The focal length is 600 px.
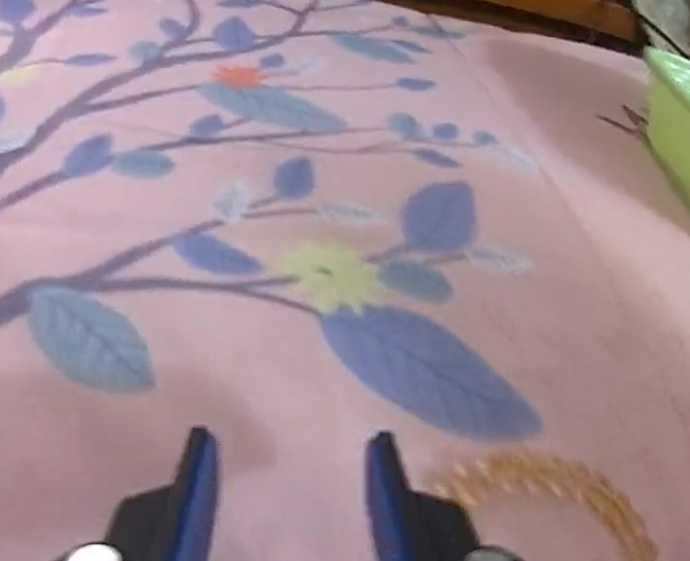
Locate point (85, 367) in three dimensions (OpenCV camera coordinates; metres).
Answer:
(-0.068, 0.023, 0.146)

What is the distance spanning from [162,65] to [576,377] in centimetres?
23.2

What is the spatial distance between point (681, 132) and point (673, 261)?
0.088 m

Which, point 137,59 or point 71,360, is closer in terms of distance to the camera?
point 71,360

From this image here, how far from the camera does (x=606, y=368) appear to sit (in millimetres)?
188

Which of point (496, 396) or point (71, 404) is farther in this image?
point (496, 396)

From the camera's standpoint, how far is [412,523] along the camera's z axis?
0.289ft

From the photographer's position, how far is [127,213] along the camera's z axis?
191 millimetres

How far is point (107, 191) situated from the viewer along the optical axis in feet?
0.647

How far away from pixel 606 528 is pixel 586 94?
31.3 cm

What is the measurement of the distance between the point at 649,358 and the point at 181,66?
245 millimetres

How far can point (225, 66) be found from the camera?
0.283m

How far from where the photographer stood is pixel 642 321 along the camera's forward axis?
0.688 ft

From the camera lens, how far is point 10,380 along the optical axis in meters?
0.137

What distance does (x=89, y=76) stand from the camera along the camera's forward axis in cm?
25.5

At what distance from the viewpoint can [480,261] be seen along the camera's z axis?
0.212 m

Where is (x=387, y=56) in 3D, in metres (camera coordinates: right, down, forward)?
(0.027, -0.131, 0.335)

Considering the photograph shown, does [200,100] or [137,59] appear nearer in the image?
[200,100]

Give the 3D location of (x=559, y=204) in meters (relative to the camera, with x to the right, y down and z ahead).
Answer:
(0.095, -0.034, 0.253)

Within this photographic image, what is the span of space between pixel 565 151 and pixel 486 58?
0.380ft

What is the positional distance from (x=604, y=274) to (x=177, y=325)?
6.44 inches

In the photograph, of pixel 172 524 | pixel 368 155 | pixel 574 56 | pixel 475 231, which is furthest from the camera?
pixel 574 56

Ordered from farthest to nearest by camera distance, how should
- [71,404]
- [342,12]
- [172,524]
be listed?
[342,12], [71,404], [172,524]
